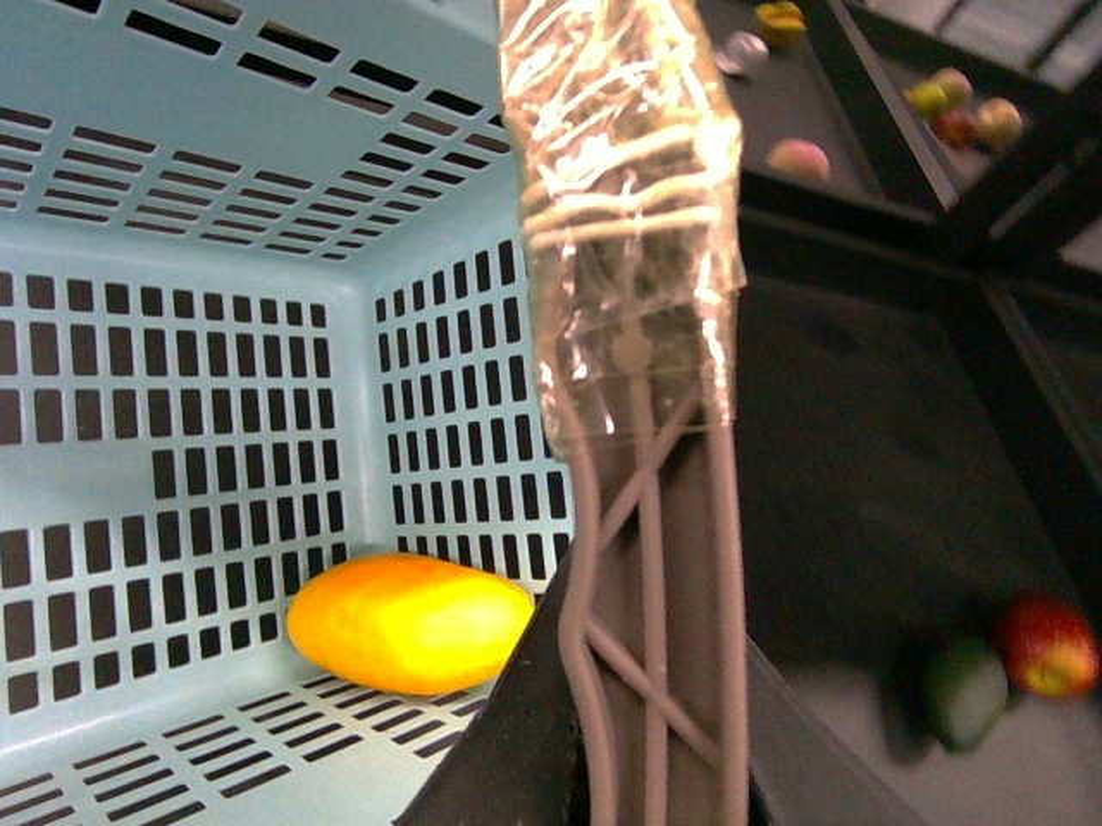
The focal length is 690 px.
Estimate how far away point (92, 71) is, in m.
0.194
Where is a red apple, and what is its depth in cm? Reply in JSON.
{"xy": [1046, 644], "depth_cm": 68.0}
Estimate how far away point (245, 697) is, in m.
0.300
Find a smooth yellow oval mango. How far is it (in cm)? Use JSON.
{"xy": [403, 623], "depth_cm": 27.2}
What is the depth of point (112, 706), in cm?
27.7
